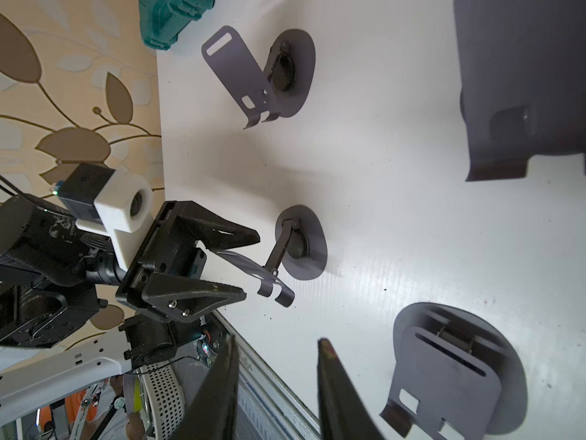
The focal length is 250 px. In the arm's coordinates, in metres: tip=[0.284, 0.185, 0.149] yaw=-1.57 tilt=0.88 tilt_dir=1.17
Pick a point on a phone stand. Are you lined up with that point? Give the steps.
Phone stand: at (301, 247)
Going straight down, the gripper lands at: (419, 265)
Error right in the picture ≈ -0.119 m
Error up in the picture ≈ -0.011 m (measured parallel to the ground, though from here the point appears above the landing spot)
Picture right, in the arm's axes = (cos(yaw), sin(yaw)) = (cos(-1.57), sin(-1.57)) = (0.001, -1.000)
Picture up, in the arm's axes = (-sin(yaw), cos(yaw)) = (1.000, 0.001)
Move = error right · picture right + error up · picture up = -0.119 · (0.001, -1.000) + (-0.011) · (1.000, 0.001) = (-0.011, 0.119) m
New position = tip + move = (0.284, 0.185) + (-0.011, 0.119) = (0.273, 0.304) m
Distance to move = √((-0.011)² + 0.119²) = 0.120 m
Lined up (within 0.02 m)? 0.120 ≥ 0.02, so no
